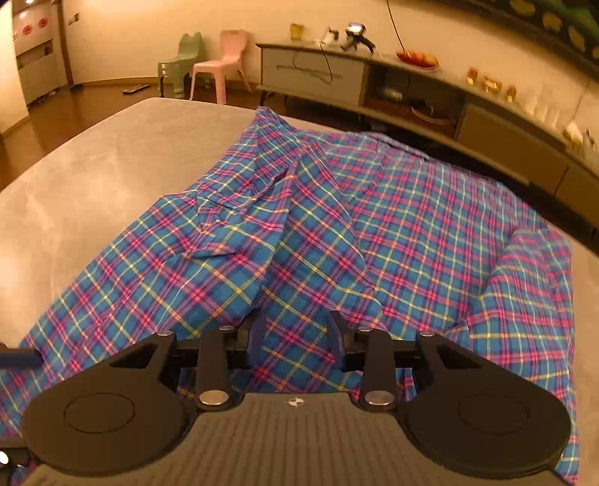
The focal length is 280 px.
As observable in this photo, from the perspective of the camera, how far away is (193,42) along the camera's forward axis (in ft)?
5.570

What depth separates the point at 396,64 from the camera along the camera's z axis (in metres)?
1.019

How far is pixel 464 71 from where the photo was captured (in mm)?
1083

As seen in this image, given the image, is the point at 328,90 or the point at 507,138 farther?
the point at 328,90

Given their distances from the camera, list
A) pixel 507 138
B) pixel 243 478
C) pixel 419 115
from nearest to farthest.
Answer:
1. pixel 243 478
2. pixel 507 138
3. pixel 419 115

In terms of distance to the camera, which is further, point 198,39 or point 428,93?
point 198,39

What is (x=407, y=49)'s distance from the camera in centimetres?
117.1

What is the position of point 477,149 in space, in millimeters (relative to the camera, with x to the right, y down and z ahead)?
(819, -483, 1042)

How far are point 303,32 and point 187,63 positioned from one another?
1007 millimetres

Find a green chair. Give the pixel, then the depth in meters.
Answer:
(184,60), 1.698 meters

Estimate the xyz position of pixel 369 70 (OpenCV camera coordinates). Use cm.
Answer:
(32.5, -87.4, 109.1)

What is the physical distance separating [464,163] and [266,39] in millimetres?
1526

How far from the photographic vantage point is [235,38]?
1.565m

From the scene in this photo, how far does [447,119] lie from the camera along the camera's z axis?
111.7 cm

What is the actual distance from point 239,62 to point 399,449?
223.1cm

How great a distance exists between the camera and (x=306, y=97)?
1.331 m

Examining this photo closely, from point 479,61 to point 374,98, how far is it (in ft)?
2.211

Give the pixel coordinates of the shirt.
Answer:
[431, 232]

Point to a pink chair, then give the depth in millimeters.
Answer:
(221, 64), 1573 millimeters

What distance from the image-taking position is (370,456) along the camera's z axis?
0.042 metres
